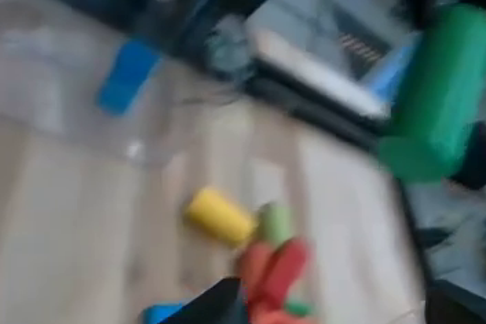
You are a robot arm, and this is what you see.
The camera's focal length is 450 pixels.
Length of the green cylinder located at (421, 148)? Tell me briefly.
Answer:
Looks like 0.069 meters.
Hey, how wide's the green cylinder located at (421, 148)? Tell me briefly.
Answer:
roughly 0.028 meters
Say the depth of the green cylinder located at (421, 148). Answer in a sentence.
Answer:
I'd say 0.147 meters.
